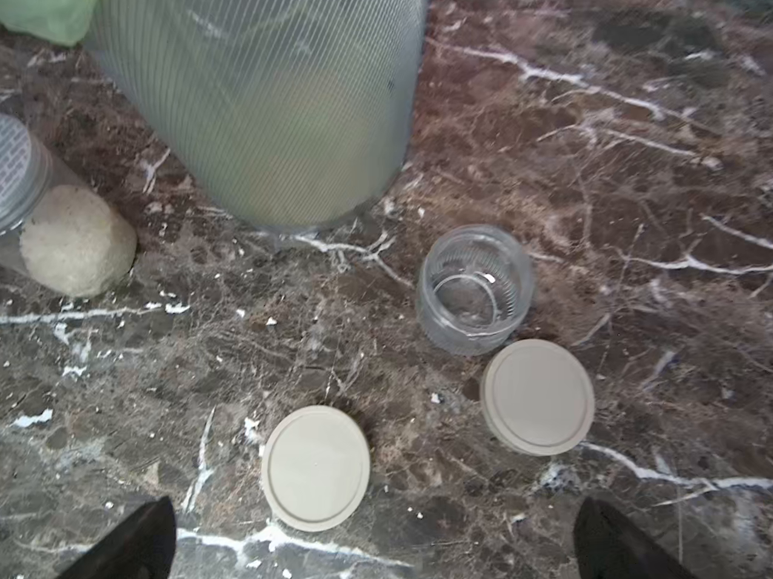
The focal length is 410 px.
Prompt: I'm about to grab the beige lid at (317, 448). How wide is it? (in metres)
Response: Looks like 0.079 metres.

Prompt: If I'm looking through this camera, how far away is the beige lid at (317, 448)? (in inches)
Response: The depth is 11.9 inches.

